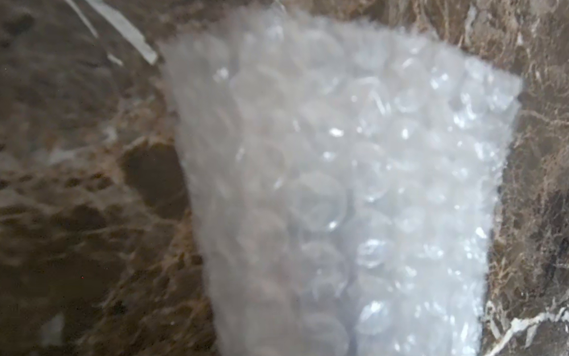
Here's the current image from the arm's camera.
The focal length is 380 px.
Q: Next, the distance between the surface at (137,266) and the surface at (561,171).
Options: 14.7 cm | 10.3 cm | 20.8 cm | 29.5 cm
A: 20.8 cm
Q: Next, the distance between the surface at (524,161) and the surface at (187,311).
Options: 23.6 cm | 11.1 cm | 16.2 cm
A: 16.2 cm
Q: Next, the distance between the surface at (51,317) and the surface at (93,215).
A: 2.1 cm
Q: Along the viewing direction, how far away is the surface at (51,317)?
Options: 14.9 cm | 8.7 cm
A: 8.7 cm
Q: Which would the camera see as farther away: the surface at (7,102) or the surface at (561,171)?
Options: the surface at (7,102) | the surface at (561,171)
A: the surface at (561,171)
